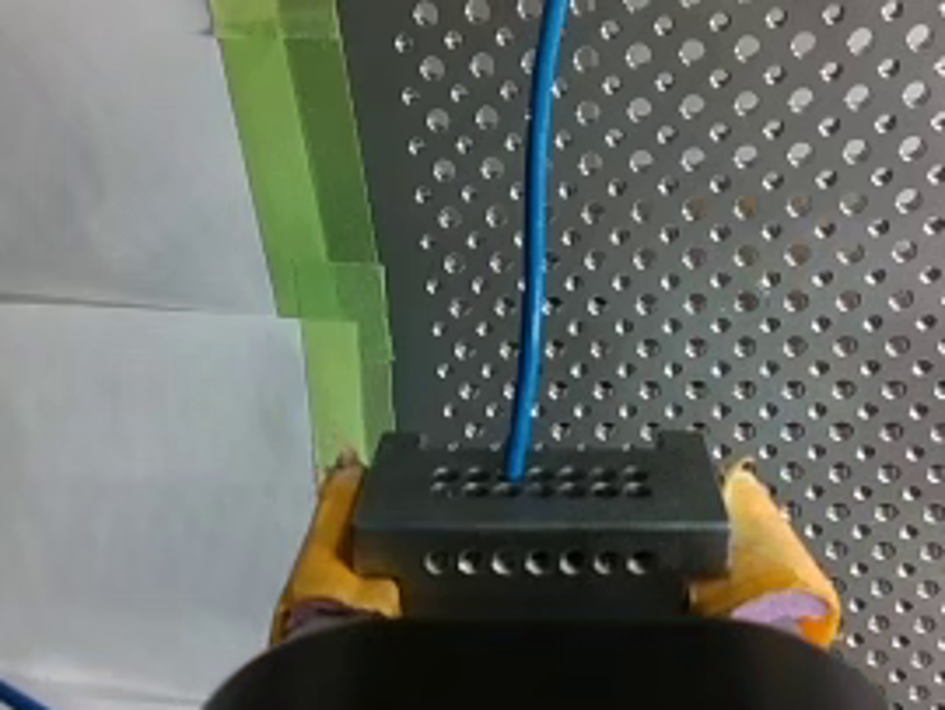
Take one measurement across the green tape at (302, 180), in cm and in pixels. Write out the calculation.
Actual span ~ 4.7 cm
Edges: (255, 193), (362, 175)
Apparent span = sqrt((362 - 255)**2 + (193 - 175)**2) = 109 px
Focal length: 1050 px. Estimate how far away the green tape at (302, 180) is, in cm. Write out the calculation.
Distance = focal length * actual span / apparent span = 1050 * 4.7 / 109 = 45.3 cm
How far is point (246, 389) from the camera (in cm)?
48.9
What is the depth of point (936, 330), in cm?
42.4
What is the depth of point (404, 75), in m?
0.413
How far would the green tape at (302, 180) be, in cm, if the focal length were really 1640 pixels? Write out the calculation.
Distance = focal length * actual span / apparent span = 1640 * 4.7 / 109 = 70.7 cm
